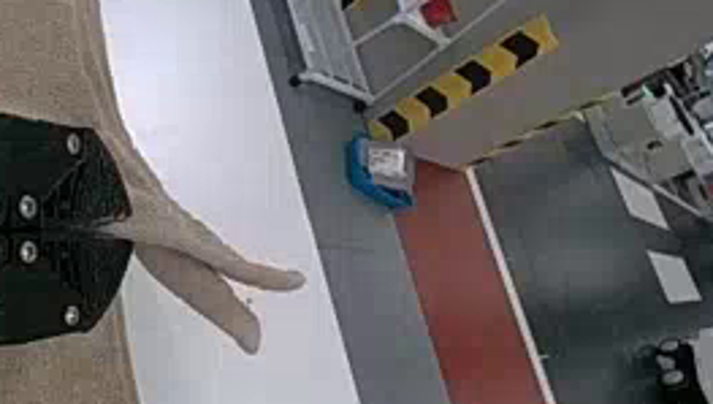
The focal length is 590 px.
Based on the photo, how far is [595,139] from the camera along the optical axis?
6.352 meters

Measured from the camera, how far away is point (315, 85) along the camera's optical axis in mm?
2369

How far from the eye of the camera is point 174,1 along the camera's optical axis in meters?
0.544

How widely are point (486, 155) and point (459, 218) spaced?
33.3 centimetres

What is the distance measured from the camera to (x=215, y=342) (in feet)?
1.367

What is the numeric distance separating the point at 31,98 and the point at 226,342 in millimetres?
211

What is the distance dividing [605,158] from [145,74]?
6560 millimetres

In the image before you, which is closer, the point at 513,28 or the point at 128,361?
the point at 128,361

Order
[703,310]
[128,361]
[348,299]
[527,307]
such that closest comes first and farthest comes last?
[128,361] → [348,299] → [527,307] → [703,310]

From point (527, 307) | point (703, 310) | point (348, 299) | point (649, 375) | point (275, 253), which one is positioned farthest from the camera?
point (703, 310)

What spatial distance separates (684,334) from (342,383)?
632.9cm

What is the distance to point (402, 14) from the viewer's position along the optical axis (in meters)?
1.964

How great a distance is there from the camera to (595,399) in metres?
3.316

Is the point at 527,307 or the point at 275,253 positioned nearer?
the point at 275,253

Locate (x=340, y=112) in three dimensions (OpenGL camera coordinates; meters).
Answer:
(-0.071, 0.366, -2.441)

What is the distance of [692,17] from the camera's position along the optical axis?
2.213 m

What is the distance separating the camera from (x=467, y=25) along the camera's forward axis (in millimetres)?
2141

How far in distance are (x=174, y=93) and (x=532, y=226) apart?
3.478 m

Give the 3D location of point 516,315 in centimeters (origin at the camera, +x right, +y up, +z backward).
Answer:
(80.2, -57.6, -298.5)

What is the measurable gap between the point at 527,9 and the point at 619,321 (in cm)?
299.0

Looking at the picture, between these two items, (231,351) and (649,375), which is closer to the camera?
(231,351)

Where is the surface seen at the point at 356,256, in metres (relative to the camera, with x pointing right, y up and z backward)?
(-0.003, -0.198, -2.137)

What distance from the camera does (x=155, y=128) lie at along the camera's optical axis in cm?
46.1
